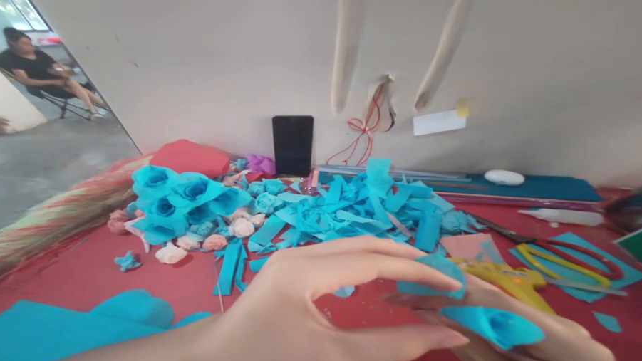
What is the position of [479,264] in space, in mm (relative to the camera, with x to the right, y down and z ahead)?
(204, 145, 294)

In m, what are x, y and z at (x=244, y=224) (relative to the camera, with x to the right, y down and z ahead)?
(-0.116, 0.087, 0.321)

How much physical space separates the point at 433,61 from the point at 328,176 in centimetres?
26.2

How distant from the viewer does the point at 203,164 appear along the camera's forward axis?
392 millimetres

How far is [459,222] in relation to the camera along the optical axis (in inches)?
14.76

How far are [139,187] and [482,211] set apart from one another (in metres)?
0.541

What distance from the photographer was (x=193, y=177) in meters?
0.297

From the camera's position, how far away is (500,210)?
426 mm

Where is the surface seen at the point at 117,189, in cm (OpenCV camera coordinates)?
(-37.9, 1.8, 38.2)

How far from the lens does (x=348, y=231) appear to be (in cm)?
33.5

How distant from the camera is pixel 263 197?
351 millimetres

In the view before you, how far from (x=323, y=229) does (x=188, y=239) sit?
201 millimetres

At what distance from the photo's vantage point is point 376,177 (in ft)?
1.271

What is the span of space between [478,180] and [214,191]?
502mm

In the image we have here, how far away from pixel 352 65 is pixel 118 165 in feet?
1.666

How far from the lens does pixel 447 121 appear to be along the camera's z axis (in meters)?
0.422

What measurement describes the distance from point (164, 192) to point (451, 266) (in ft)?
1.051

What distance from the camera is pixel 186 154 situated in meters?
0.392
